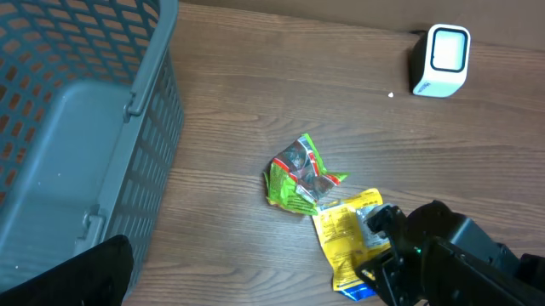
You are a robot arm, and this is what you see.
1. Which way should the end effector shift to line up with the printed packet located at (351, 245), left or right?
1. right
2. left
1.
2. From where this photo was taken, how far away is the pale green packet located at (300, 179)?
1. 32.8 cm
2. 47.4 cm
2.
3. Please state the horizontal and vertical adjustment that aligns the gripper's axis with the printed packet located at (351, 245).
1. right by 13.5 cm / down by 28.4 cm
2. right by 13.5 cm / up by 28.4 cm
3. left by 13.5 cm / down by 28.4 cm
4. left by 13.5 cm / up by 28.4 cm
1.
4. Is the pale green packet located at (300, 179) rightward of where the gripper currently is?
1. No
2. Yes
2.
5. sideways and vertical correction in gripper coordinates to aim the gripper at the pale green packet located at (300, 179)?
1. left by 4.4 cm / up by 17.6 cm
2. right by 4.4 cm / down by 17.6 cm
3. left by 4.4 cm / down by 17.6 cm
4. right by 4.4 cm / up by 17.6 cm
2.
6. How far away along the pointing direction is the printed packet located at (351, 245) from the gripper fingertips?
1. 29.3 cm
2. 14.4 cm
1.
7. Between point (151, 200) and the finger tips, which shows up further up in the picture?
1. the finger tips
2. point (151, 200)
2.
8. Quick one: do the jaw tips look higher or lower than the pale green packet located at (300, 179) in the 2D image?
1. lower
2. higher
1.
